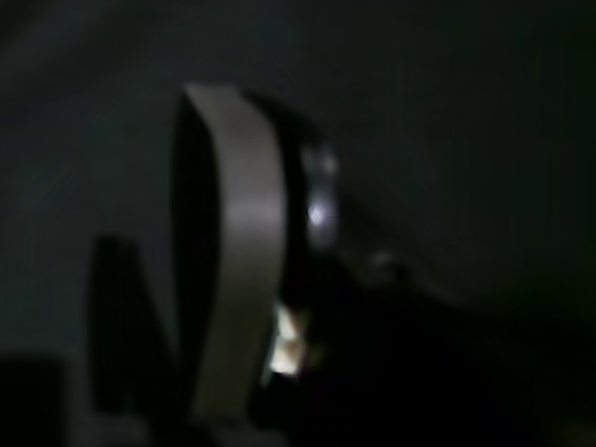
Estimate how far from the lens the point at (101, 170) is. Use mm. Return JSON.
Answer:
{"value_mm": 197}
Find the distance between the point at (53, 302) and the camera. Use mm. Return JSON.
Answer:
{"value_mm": 185}
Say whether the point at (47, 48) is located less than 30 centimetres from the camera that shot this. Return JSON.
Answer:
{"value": true}
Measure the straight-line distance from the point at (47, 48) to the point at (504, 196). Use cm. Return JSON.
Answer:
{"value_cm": 12.6}
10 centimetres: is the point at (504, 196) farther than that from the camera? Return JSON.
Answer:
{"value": true}
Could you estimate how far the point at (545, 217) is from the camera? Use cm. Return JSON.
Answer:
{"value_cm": 21.3}
